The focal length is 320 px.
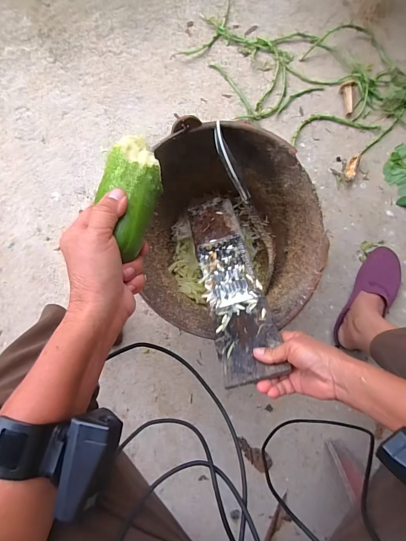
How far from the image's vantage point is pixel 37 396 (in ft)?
0.76

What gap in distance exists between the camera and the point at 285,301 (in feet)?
1.69

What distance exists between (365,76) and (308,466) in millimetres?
845

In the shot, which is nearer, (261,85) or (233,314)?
(233,314)

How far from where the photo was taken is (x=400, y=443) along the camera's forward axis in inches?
10.54

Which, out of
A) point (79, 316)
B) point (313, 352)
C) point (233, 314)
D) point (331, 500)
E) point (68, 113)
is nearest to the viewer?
point (79, 316)

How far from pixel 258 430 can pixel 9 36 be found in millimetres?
1055

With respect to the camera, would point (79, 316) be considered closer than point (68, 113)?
Yes

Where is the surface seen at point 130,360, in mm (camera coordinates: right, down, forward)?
(-163, 201, 710)

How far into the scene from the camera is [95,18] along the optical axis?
734 millimetres

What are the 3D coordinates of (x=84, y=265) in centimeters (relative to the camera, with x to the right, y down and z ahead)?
(-9.5, -0.4, 25.6)

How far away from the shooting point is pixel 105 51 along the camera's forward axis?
2.397 feet

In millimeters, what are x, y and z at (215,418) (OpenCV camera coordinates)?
(26, 323, 695)

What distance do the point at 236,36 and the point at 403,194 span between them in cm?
51.2

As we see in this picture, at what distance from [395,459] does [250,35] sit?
0.82 meters

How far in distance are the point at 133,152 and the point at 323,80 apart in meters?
0.57

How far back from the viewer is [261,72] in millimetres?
710

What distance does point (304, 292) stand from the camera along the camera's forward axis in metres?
0.48

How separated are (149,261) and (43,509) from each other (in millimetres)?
392

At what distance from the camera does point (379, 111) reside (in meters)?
0.69

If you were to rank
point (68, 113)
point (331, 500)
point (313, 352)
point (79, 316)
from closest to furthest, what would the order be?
point (79, 316) < point (313, 352) < point (331, 500) < point (68, 113)

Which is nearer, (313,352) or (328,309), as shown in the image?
(313,352)

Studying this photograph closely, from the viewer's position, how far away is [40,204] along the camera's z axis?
72.9cm
